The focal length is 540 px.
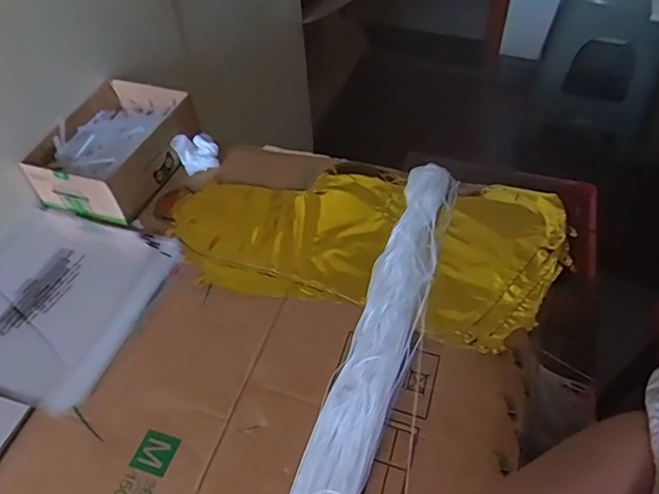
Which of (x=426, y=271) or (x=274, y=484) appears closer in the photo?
(x=274, y=484)

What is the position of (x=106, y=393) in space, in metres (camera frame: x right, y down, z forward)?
(-0.209, 0.137, 0.503)

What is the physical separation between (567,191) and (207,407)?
865 mm

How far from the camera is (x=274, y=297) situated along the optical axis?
22.17 inches

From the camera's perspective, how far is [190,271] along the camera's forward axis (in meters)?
0.59

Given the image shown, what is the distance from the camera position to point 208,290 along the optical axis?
0.57m

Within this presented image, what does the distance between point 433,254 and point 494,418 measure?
0.583 ft

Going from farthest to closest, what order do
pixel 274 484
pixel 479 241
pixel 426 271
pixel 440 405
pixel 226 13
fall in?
1. pixel 226 13
2. pixel 479 241
3. pixel 426 271
4. pixel 440 405
5. pixel 274 484

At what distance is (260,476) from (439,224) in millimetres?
341

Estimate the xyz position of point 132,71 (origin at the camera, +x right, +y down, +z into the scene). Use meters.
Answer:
(-0.306, -0.272, 0.836)

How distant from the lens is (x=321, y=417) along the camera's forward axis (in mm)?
463

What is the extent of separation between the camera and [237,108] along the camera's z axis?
1222 mm

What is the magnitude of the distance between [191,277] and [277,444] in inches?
8.28

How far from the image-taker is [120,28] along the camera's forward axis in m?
0.81

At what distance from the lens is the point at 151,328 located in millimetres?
550

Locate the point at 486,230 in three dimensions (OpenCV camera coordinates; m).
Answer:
(0.183, -0.019, 0.626)

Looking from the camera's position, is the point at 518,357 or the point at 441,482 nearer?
the point at 441,482

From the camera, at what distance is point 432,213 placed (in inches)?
23.95

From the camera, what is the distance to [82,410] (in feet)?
1.62

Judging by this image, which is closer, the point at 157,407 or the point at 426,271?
the point at 157,407

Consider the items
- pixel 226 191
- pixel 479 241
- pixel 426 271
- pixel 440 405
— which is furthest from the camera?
pixel 226 191

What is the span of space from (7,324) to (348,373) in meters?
0.36

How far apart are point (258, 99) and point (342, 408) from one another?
0.93m
